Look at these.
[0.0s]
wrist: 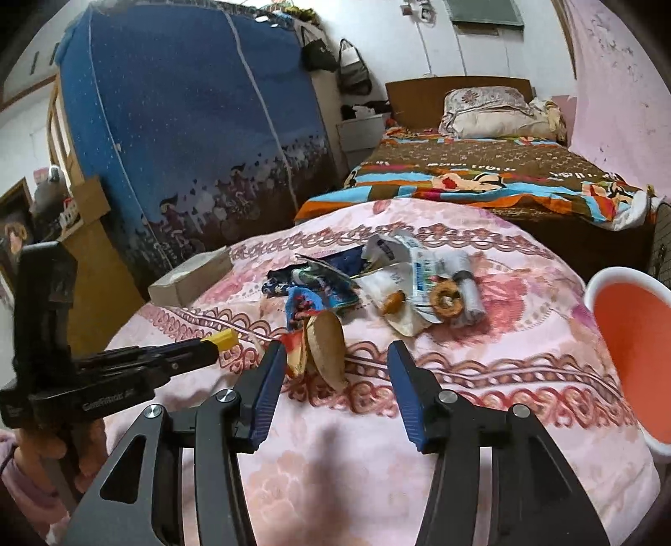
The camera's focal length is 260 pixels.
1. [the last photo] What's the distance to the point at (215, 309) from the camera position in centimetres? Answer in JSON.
{"estimate_cm": 25.1}
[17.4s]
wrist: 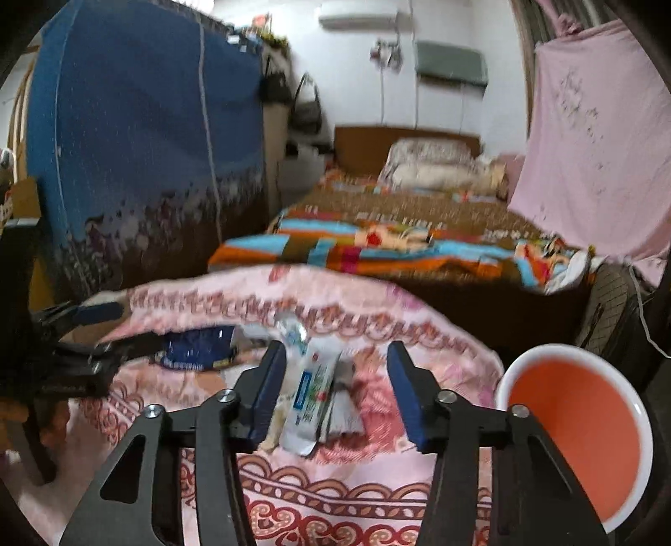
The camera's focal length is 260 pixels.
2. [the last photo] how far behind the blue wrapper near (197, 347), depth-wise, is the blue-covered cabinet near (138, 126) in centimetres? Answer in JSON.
{"estimate_cm": 41.1}
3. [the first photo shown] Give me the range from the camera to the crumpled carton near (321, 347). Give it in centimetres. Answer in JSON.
{"estimate_cm": 14.3}
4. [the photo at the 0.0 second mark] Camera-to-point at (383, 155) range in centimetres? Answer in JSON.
{"estimate_cm": 125.6}
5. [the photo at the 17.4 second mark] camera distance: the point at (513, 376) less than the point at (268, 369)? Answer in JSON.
{"estimate": false}
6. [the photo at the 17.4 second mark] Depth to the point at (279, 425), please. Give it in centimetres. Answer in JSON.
{"estimate_cm": 14.8}
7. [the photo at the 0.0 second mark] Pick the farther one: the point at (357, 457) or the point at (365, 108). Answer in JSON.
{"estimate": "point at (365, 108)"}
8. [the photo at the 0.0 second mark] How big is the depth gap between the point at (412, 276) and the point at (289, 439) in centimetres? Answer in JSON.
{"estimate_cm": 7.5}
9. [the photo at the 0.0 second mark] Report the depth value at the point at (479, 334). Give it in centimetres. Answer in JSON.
{"estimate_cm": 15.4}
